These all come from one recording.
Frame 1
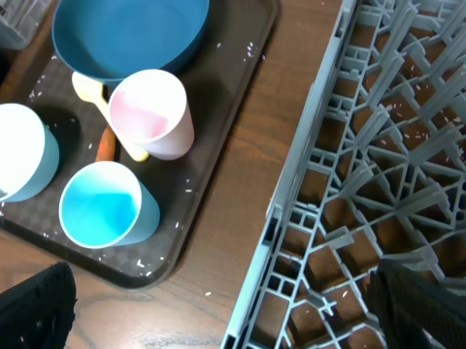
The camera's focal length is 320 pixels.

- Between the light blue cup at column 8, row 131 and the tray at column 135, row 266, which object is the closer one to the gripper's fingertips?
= tray
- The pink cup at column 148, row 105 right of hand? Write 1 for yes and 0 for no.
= 0
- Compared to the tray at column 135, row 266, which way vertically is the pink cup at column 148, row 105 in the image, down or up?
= up
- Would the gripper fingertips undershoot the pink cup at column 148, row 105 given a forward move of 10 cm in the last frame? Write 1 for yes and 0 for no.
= 1
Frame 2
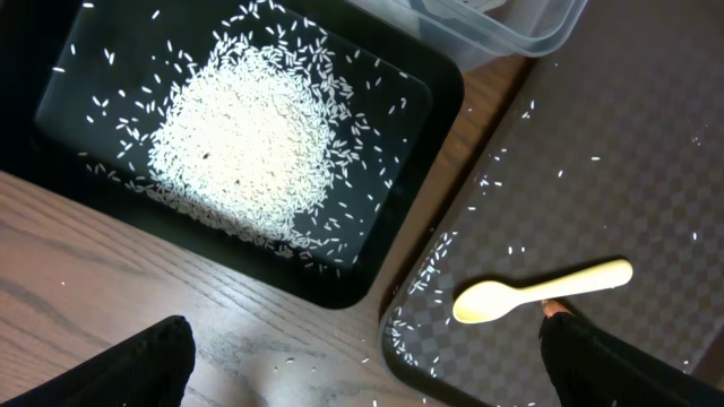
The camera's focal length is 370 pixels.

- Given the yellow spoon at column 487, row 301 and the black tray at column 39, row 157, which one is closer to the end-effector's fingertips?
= yellow spoon
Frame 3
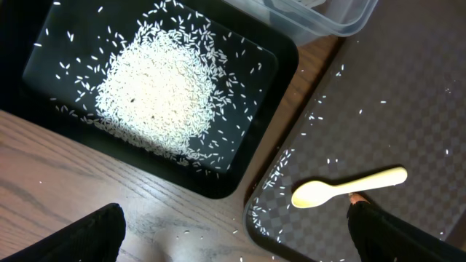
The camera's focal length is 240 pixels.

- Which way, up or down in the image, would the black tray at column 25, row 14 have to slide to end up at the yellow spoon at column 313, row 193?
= down
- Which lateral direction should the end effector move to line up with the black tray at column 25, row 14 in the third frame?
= left
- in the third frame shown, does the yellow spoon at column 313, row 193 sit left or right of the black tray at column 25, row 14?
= right
